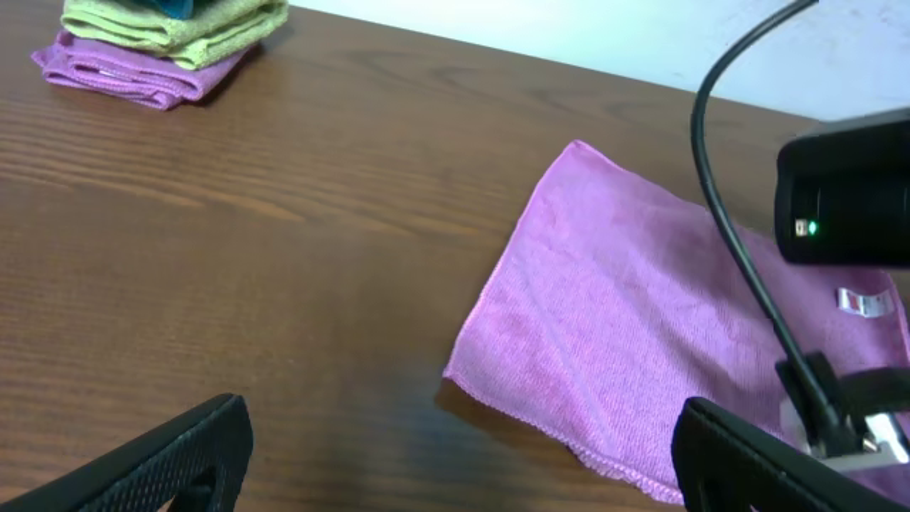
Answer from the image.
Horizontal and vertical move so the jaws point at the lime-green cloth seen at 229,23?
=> 0.194 m left, then 0.079 m up
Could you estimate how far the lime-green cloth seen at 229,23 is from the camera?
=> 0.386 m
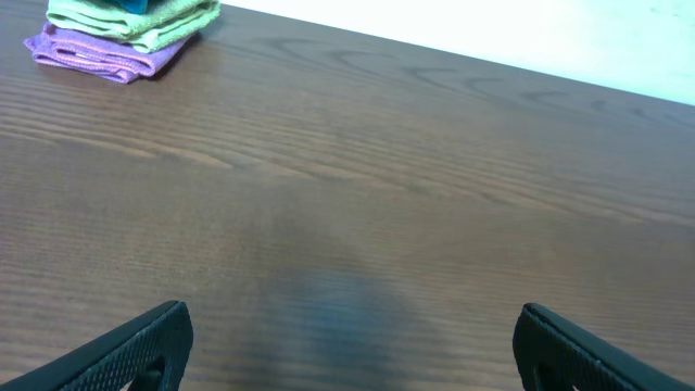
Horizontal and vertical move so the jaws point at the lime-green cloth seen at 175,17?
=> 0.194 m left, then 0.079 m up
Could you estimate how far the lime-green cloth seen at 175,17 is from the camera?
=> 0.386 m
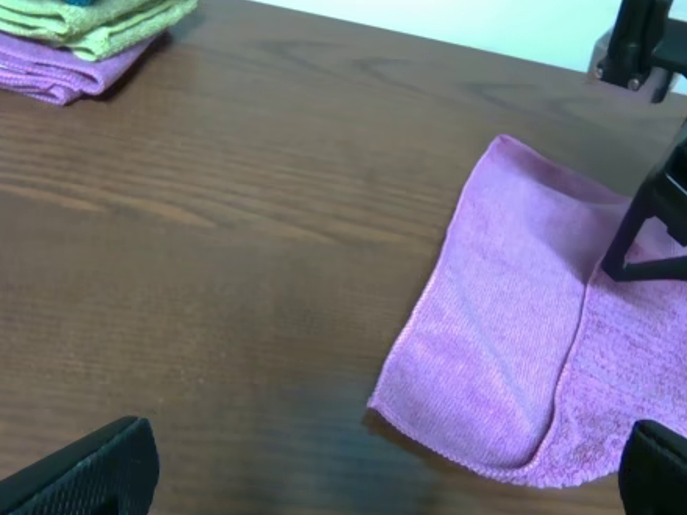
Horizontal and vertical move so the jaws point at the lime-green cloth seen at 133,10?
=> 0.194 m left, then 0.079 m up
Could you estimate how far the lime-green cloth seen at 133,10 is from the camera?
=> 0.386 m
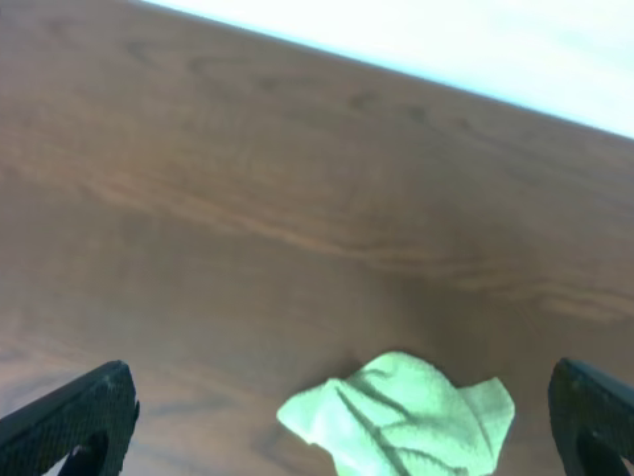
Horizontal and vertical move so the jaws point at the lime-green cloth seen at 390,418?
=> 0.049 m right, then 0.246 m down
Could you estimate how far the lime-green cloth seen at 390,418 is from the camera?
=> 0.396 m
